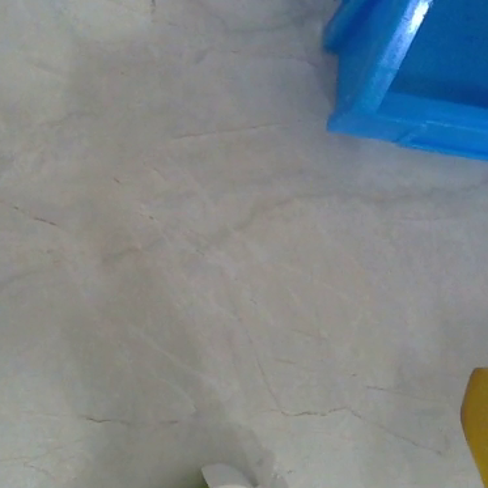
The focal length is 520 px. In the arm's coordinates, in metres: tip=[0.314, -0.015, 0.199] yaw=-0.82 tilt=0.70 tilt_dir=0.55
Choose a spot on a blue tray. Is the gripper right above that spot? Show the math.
Blue tray: pixel (476, 32)
Spot straight below the gripper: (145, 349)
Offset right in the picture ≈ 0.209 m
Offset up in the picture ≈ 0.193 m
Picture right, in the arm's axes = (cos(yaw), sin(yaw)) = (cos(-0.82), sin(-0.82)) = (0.682, -0.731)
Picture up, in the arm's axes = (-sin(yaw), cos(yaw)) = (0.731, 0.682)
Move = offset right × picture right + offset up × picture up = 0.209 × (0.682, -0.731) + 0.193 × (0.731, 0.682) = (0.284, -0.021) m
Target = tip + move = (0.314, -0.015) + (0.284, -0.021) = (0.598, -0.036) m
Length of the move = √(0.284² + (-0.021)²) = 0.285 m
Lined up (within 0.02 m)? 0.285 ≥ 0.02, so no
